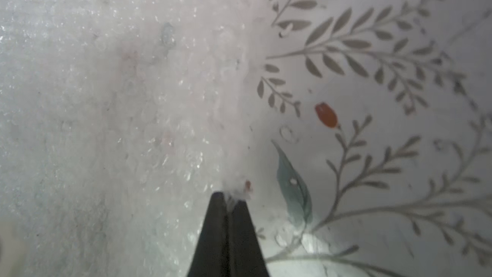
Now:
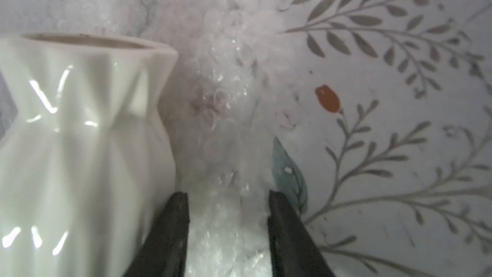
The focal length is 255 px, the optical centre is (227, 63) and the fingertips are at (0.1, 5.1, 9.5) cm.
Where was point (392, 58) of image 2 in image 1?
[382, 77]
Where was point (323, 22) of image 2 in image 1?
[319, 46]
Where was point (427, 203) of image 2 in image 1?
[423, 214]
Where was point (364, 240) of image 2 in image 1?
[366, 249]
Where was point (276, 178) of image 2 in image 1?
[283, 188]
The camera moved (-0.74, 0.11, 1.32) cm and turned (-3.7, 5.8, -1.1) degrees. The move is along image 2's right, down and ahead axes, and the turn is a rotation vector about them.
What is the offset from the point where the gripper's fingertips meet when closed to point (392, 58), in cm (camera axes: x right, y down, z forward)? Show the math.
Same point in image 1: (382, 77)
Lens distortion: small
Without the rotation = (382, 77) rotated by (3.7, -5.8, 1.1) degrees = (348, 63)
Disparity in x = 348 - 392 = -44 px
Pixels from centre = 348 - 227 = 121 px
Depth = (focal length * move right - pixels from centre * move ahead) / disparity = (255 * (-0.74) - 121 * 1.32) / (-44) = (-188.7 - 159.72) / (-44) = -348.42 / (-44) = 7.9 cm
Right of the camera = (x - centre x) * depth / focal length = (392 - 227) * 7.9 / 255 = 5.1 cm
Down from the camera = (y - centre y) * depth / focal length = (58 - 63) * 7.9 / 255 = -0.2 cm
Offset = (right, down, depth) - fingertips = (5.1, -0.2, 7.9) - (0.1, 5.1, 9.5) = (5.0, -5.3, -1.6) cm
Between the fingers? no
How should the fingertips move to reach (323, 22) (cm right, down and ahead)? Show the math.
Same point in image 1: (319, 46)
Lens distortion: small
Without the rotation = (319, 46) rotated by (3.7, -5.8, 1.1) degrees = (292, 32)
Disparity in x = 292 - 323 = -31 px
Pixels from centre = 292 - 227 = 65 px
Depth = (focal length * move right - pixels from centre * move ahead) / disparity = (255 * (-0.74) - 65 * 1.32) / (-31) = (-188.7 - 85.8) / (-31) = -274.5 / (-31) = 8.9 cm
Right of the camera = (x - centre x) * depth / focal length = (323 - 227) * 8.9 / 255 = 3.4 cm
Down from the camera = (y - centre y) * depth / focal length = (22 - 63) * 8.9 / 255 = -1.4 cm
Offset = (right, down, depth) - fingertips = (3.4, -1.4, 8.9) - (0.1, 5.1, 9.5) = (3.3, -6.5, -0.6) cm
Between the fingers? no
